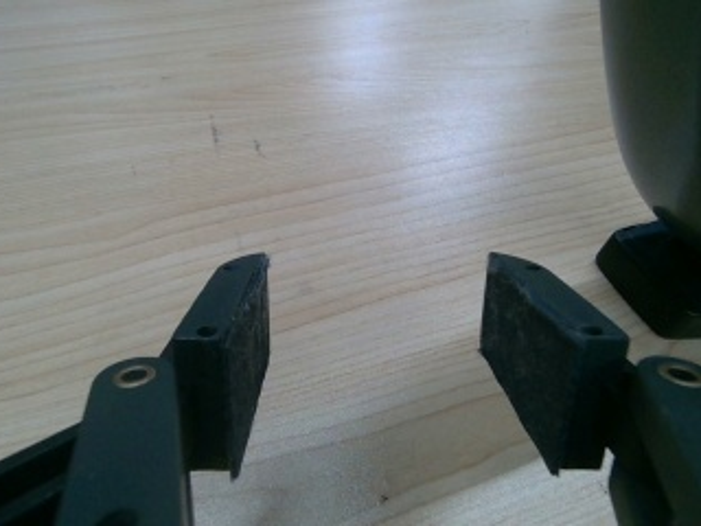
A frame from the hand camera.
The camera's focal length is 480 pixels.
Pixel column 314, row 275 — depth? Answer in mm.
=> 193mm
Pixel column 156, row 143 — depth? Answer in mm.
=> 250mm
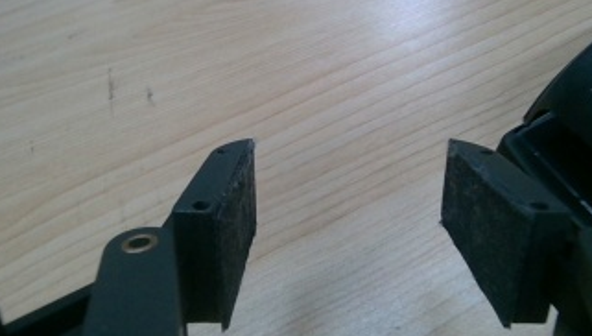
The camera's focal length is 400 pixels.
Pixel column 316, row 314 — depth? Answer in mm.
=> 135mm
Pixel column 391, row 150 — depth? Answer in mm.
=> 167mm
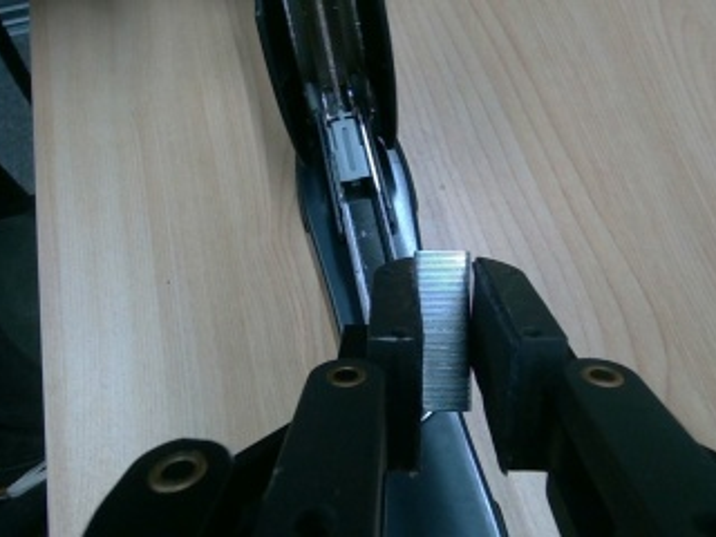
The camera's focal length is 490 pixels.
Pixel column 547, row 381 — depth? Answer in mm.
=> 72mm
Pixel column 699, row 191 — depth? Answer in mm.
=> 221mm
